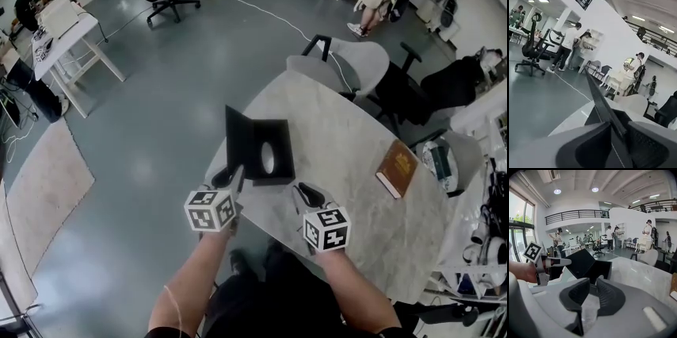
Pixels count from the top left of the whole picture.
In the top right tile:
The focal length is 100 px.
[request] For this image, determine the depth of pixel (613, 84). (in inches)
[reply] 136.6
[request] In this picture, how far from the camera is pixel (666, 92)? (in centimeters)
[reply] 462.9
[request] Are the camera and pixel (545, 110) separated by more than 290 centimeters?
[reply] No
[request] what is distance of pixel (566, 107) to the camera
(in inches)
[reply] 65.7
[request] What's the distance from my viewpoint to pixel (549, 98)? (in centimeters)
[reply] 166.6
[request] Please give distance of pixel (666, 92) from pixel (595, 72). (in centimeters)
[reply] 436.0
